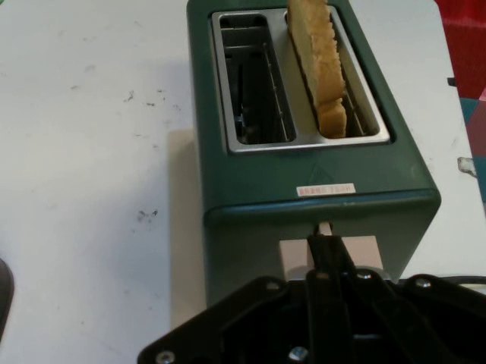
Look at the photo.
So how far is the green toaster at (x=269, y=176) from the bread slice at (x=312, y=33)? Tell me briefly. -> distance from the green toaster at (x=269, y=176) to the bread slice at (x=312, y=33) is roughly 0.078 metres
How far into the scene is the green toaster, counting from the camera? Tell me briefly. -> The green toaster appears at a camera distance of 0.246 metres.
